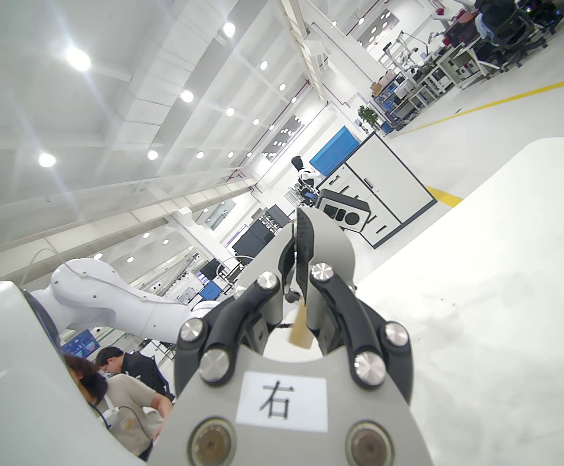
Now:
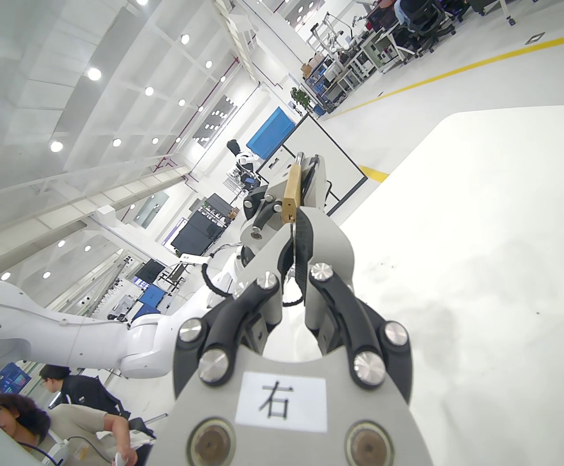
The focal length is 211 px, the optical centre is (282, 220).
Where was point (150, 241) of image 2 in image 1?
[215, 242]
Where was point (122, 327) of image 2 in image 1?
[187, 308]
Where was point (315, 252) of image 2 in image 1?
moved
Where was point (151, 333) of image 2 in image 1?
hidden
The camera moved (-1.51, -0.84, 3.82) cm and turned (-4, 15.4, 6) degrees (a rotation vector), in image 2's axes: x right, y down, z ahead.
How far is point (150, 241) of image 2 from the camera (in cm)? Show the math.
Same point in image 1: (215, 242)
Lens distortion: small
Corrected for the turn = (215, 242) rotated by (4, -15.4, -6) degrees = (148, 240)
Parallax in x = 148 - 150 = -2 px, too small to triangulate
Depth ≈ 643.2 cm
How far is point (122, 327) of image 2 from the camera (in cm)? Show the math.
Same point in image 1: (187, 308)
Lens distortion: too large to triangulate
Depth ≈ 43.2 cm
